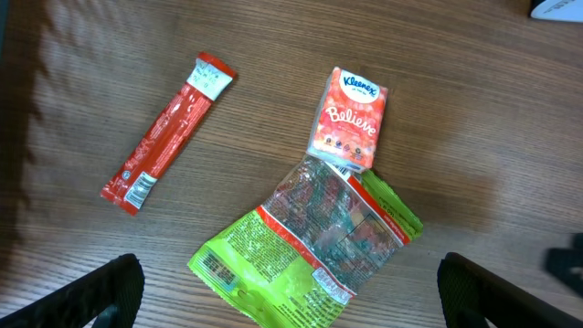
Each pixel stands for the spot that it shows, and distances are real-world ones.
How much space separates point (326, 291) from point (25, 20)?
0.34 meters

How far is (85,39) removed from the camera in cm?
24.2

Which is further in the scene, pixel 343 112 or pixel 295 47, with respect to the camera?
pixel 295 47

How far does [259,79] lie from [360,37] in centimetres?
10.0

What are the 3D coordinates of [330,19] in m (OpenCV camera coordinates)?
(0.035, -0.129, 0.264)

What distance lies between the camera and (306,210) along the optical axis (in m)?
0.26

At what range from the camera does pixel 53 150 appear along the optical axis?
0.814 feet

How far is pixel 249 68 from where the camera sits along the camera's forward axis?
0.26m

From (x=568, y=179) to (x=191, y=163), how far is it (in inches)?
15.17

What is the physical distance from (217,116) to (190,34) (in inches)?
2.84

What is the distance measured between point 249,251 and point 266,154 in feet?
0.29

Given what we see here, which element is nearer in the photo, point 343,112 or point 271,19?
point 343,112

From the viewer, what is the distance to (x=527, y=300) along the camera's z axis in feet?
0.21

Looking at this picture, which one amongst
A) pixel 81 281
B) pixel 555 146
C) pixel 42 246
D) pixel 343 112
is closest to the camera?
pixel 81 281

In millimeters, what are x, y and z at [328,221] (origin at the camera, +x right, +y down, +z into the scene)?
(32, 50, 260)

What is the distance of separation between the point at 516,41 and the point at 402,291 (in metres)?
0.27

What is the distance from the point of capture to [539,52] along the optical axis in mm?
291

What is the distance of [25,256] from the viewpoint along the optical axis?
255 millimetres

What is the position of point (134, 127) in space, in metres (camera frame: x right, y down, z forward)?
(-0.135, -0.031, 0.254)

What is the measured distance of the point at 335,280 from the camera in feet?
0.87

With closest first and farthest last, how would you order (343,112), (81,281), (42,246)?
(81,281)
(343,112)
(42,246)

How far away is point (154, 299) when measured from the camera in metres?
0.27

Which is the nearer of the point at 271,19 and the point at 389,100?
the point at 271,19
